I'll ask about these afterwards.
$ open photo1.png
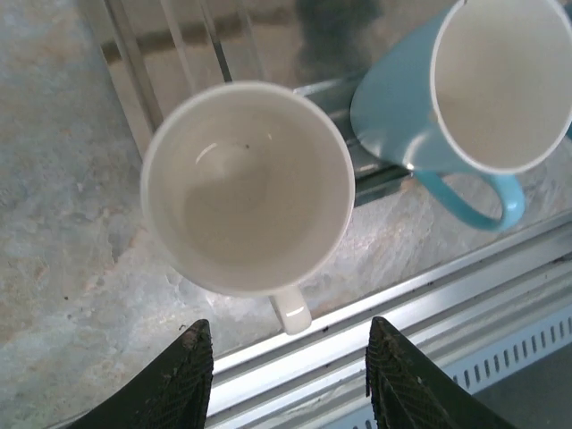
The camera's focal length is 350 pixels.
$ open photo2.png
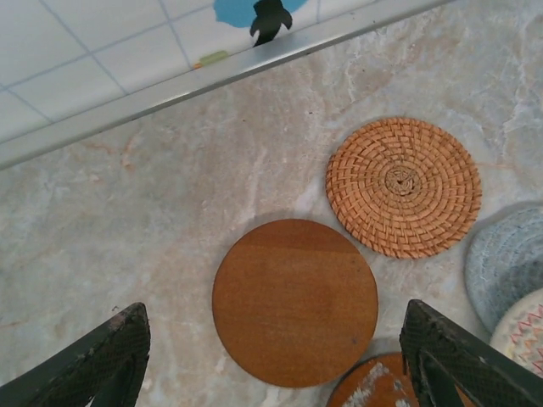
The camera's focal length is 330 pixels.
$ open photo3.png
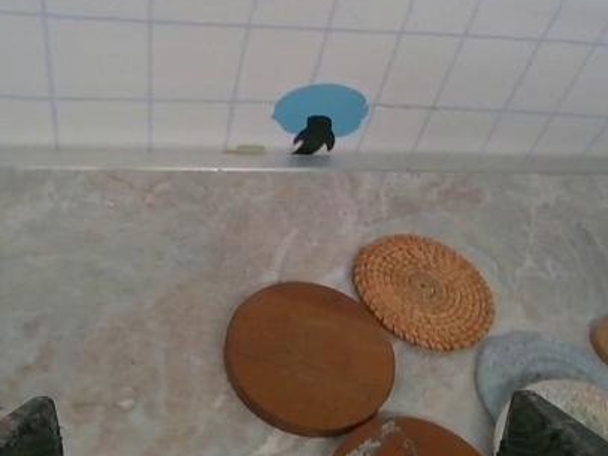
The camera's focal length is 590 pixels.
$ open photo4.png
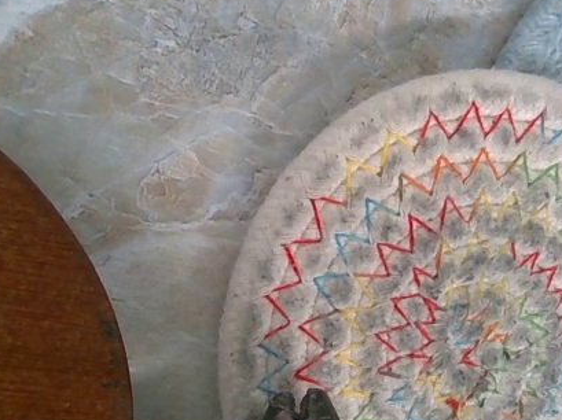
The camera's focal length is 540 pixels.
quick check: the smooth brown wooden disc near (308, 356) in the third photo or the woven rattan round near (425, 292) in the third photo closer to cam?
The nearer one is the smooth brown wooden disc.

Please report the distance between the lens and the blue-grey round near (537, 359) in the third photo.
I'd estimate 41.6 cm.

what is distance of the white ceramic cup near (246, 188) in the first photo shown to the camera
It's 23.1 cm away.

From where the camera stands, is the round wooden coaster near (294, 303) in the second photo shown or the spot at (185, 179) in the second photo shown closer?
Should be the round wooden coaster near (294, 303) in the second photo shown.

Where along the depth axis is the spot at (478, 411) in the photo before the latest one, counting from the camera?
I'd say 38.2 cm.

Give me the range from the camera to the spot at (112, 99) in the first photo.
Estimated at 20.7 cm.

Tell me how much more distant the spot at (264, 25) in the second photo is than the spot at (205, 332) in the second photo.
Something like 7.6 cm.

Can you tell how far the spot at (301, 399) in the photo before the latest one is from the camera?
About 34.9 cm.

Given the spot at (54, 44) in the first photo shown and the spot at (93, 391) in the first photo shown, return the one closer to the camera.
The spot at (54, 44) in the first photo shown is in front.

